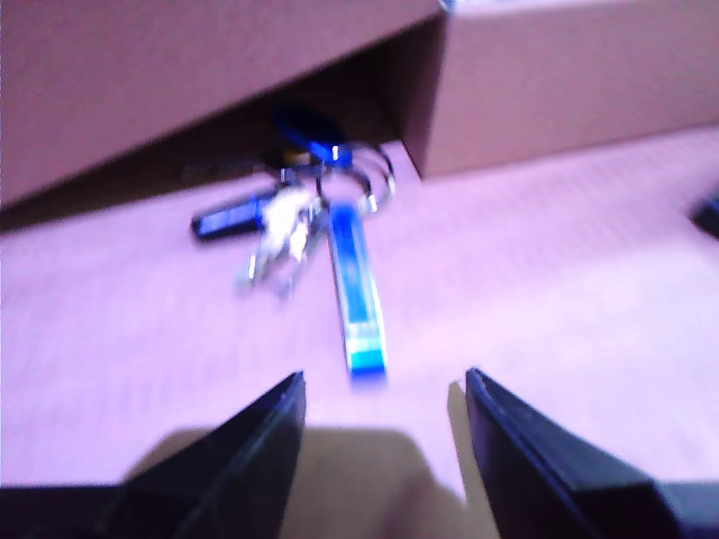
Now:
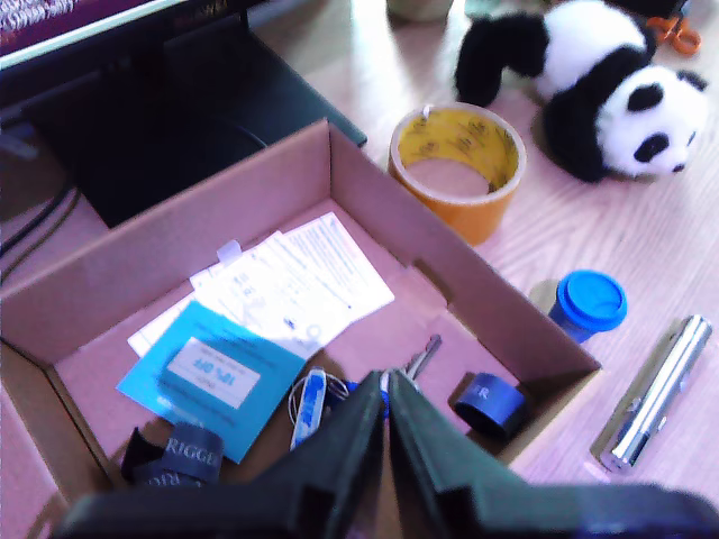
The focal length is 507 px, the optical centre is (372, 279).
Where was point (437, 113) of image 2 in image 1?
out of view
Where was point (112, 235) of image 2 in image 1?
out of view
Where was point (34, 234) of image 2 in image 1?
out of view
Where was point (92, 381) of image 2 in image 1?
out of view
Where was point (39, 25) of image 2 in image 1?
out of view
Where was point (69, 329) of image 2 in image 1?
out of view
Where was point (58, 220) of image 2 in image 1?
out of view
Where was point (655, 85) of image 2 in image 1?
out of view
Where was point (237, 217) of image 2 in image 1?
out of view
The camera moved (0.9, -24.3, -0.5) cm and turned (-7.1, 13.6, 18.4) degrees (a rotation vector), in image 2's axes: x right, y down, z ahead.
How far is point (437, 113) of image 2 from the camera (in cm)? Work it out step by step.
Match in image 1: out of view, so can't triangulate
Depth ≈ 33.5 cm
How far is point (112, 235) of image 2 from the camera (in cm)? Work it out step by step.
Match in image 1: out of view, so can't triangulate
Depth ≈ 24.1 cm
